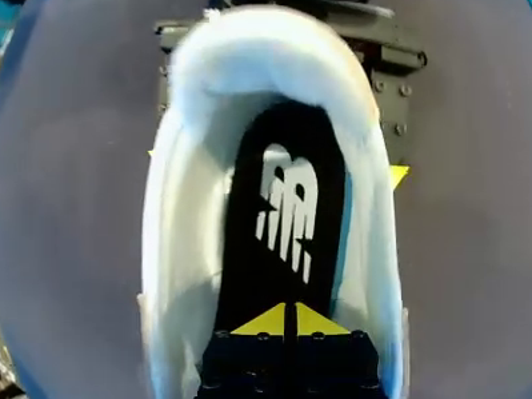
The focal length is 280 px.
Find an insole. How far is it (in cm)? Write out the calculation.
Location: (287, 196)
Edge pixels: (227, 212), (340, 224)
Span in the image = √((340 − 227)² + (224 − 212)²) = 114 px
True span ≈ 5.1 cm
Depth = focal length × true span ÷ span in the image = 280 × 5.1 ÷ 114 = 12.5 cm
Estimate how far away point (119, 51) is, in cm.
17.0
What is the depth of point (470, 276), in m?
0.169
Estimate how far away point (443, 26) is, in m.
0.169
